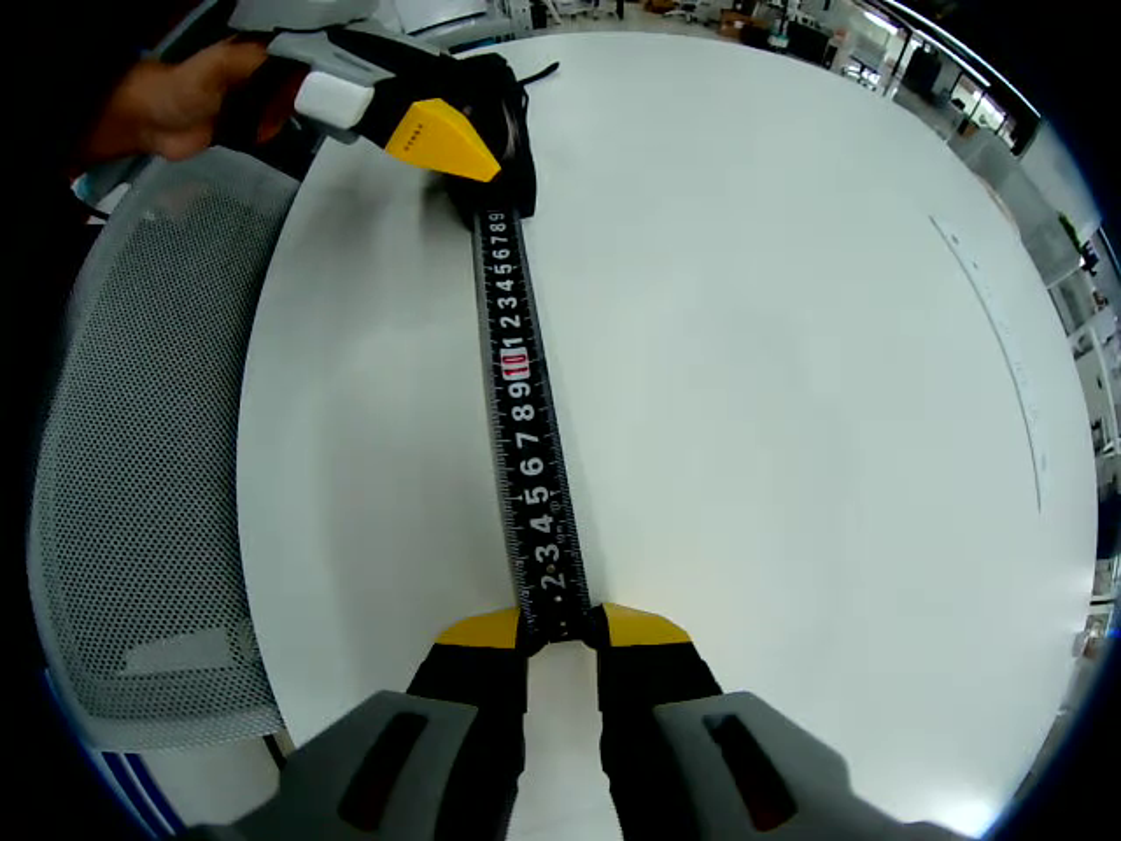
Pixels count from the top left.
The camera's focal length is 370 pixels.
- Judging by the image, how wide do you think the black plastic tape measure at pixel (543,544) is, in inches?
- 0.9 in.
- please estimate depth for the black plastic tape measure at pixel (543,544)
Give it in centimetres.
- 11.5 cm.
